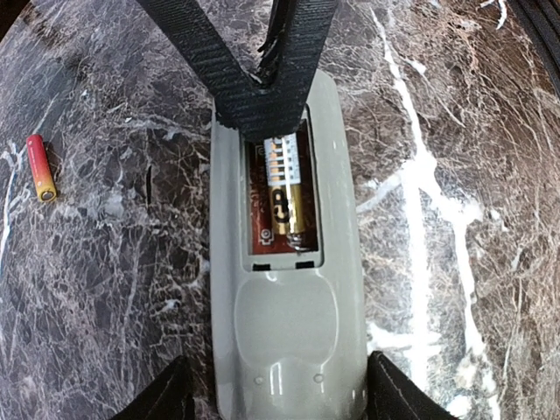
- Drag the small red cylindrical battery at pixel x=44, y=181 horizontally toward the nearest side edge of the frame. Which of its sides is at the back, right or left?
= right
- If the gold-ended battery at pixel x=281, y=150 and the small red cylindrical battery at pixel x=44, y=181 got mixed up and traded places, where would the gold-ended battery at pixel x=281, y=150 sit relative to the small red cylindrical battery at pixel x=44, y=181 afterward, left or right?
= left
